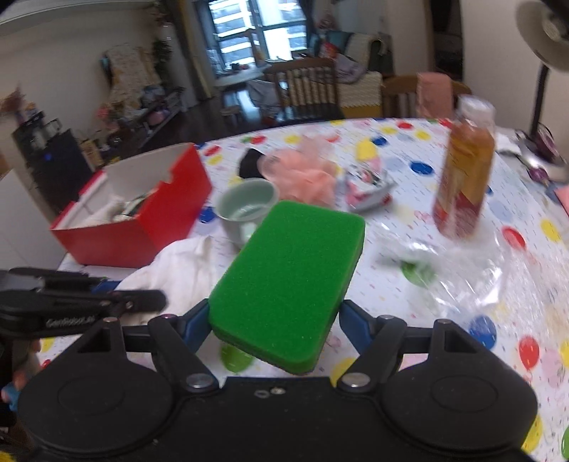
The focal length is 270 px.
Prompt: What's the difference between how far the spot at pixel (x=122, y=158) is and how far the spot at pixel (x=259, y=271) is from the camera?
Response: 2.30 m

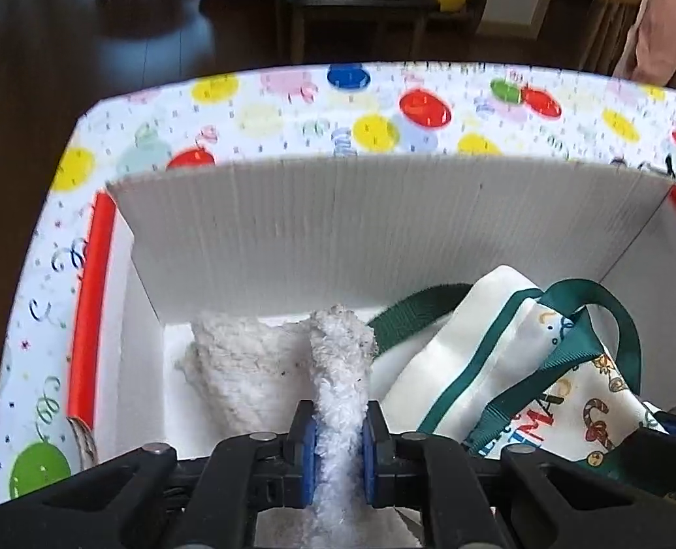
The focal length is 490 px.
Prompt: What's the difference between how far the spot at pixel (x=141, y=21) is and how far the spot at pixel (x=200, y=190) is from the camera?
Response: 1.65 m

